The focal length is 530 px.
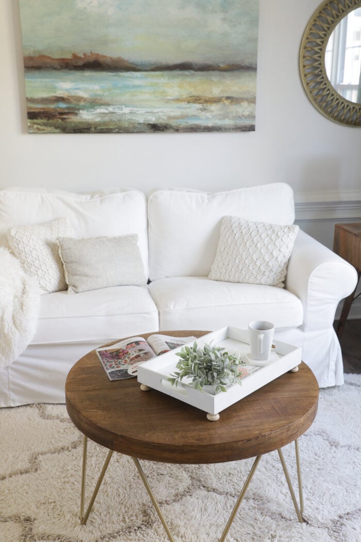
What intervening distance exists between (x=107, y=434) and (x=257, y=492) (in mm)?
748

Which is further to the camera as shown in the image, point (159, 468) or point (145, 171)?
point (145, 171)

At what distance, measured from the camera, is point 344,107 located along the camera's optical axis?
3.26 m

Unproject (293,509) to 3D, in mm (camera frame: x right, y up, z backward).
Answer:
(384, -807, -1798)

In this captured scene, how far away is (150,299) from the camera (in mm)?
2488

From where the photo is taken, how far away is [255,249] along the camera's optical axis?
8.85ft

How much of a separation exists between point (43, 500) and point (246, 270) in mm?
1418

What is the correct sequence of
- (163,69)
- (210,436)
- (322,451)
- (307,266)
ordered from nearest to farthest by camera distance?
(210,436), (322,451), (307,266), (163,69)

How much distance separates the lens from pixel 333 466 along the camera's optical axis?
2023 mm

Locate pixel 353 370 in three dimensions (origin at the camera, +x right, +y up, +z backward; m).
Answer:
(0.91, -0.52, -2.79)

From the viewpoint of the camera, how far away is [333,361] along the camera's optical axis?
2.57 meters

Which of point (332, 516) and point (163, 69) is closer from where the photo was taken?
point (332, 516)

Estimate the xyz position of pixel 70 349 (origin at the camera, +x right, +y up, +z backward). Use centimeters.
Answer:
(-49, -35, -239)

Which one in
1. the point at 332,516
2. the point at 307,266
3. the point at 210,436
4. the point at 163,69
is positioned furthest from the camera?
the point at 163,69

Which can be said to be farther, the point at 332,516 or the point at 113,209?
the point at 113,209

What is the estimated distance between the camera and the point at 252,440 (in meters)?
1.38

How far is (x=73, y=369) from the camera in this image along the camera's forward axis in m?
1.75

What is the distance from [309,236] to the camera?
3102 millimetres

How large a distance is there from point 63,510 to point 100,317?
32.6 inches

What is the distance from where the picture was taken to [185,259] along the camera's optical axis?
290 centimetres

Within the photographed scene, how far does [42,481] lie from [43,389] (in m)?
0.56

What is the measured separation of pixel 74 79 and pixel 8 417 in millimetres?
1825

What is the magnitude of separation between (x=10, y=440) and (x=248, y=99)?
88.4 inches
